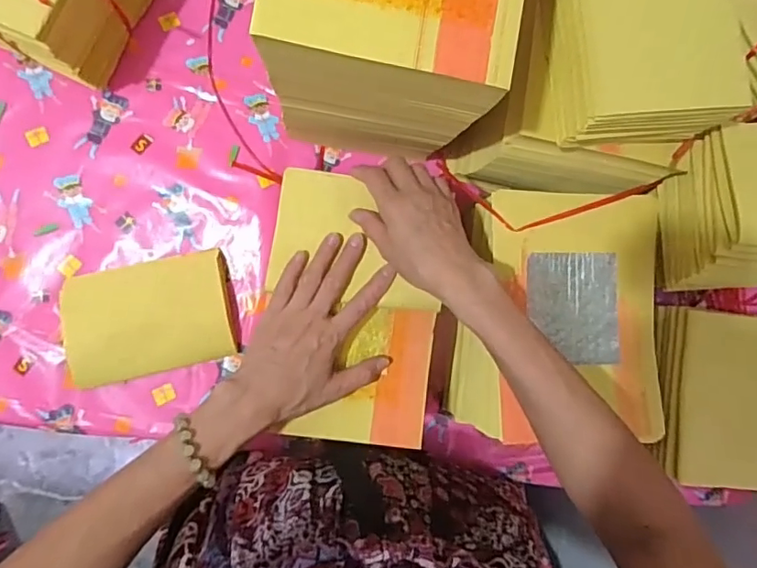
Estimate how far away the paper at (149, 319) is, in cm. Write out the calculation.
Endpoints: (61, 337), (234, 301)
Actual span ≈ 19.1 cm
Span in pixels = sqrt((234 - 61)^2 + (337 - 301)^2) = 177 px
Focal length ≈ 540 px
Depth = focal length * actual span / span in pixels = 540 * 19.1 / 177 = 58.3 cm
